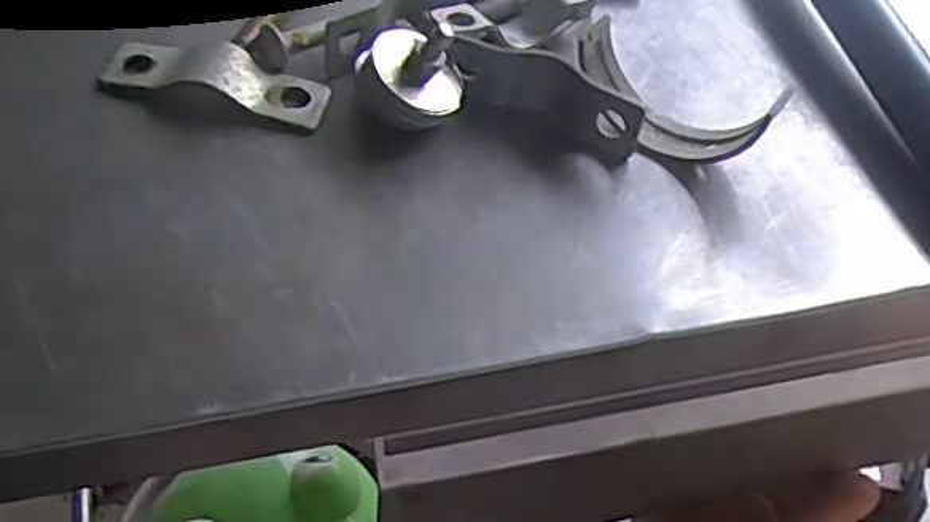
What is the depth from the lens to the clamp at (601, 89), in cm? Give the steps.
Edge pixels: (458, 32), (748, 147)
Real span across the view ≈ 9.4 cm
Apparent span = √((748 − 458)² + (147 − 32)²) = 312 px
Focal length ≈ 910 px
Depth = focal length × real span / apparent span = 910 × 9.4 / 312 = 27.4 cm
